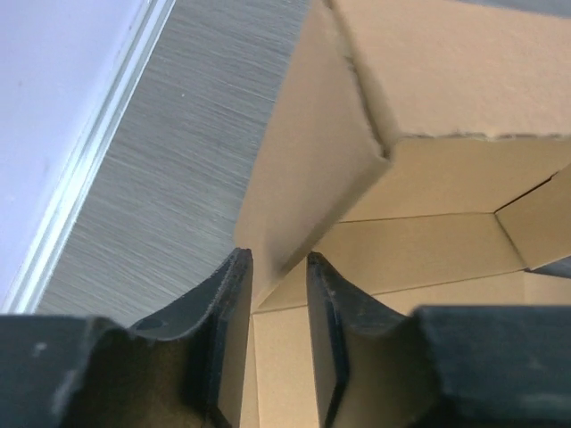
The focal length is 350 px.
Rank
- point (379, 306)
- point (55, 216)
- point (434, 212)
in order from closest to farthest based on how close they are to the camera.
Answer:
point (379, 306), point (434, 212), point (55, 216)

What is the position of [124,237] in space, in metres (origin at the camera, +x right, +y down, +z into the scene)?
(-0.171, 0.023, 0.369)

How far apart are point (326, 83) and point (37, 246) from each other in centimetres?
43.2

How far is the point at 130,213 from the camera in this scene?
1.217 feet

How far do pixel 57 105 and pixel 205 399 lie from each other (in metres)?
0.430

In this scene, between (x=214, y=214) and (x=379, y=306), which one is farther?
(x=214, y=214)

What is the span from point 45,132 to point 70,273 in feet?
0.521

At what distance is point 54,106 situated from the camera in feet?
1.256

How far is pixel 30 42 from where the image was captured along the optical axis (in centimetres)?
33.0

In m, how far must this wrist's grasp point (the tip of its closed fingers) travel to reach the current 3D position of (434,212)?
0.177

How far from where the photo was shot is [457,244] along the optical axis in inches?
11.06

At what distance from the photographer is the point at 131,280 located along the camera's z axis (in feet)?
1.198

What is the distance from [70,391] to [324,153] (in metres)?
0.111

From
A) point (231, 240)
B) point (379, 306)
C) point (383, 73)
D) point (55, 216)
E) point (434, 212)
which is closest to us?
point (379, 306)

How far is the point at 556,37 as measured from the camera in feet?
0.521

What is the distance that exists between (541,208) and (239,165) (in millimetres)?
268

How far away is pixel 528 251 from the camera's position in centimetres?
29.3

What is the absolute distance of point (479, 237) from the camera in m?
0.293

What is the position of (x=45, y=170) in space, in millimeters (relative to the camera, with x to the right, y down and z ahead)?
(-282, -53, 406)

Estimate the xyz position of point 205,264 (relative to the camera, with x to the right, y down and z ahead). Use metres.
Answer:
(-0.083, 0.050, 0.359)

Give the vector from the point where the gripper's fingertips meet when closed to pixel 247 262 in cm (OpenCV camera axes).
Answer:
(-1.1, -0.1, -2.2)

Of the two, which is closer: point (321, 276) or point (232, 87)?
point (321, 276)

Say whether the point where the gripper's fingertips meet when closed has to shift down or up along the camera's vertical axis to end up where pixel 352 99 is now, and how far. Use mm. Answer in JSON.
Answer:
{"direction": "up", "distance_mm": 55}

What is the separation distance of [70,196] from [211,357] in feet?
1.354

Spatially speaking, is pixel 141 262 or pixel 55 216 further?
pixel 55 216

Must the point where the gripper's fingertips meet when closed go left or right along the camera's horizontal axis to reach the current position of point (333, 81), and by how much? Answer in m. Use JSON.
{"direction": "right", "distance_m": 0.019}

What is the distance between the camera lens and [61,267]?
0.373 meters
